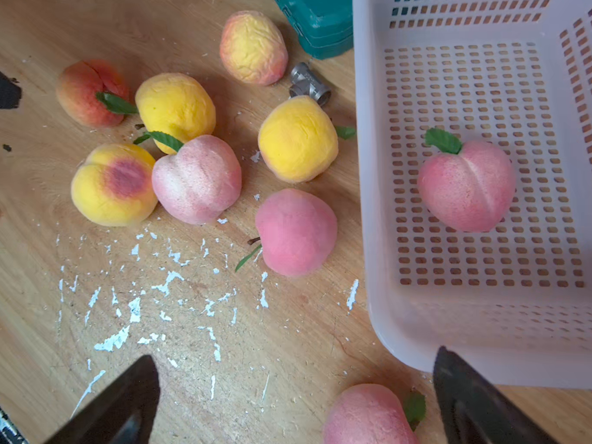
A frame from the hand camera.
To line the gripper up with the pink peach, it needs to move 5 cm to the right.
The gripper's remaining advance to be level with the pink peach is 6 cm.
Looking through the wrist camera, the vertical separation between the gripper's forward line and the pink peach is 14 cm down.
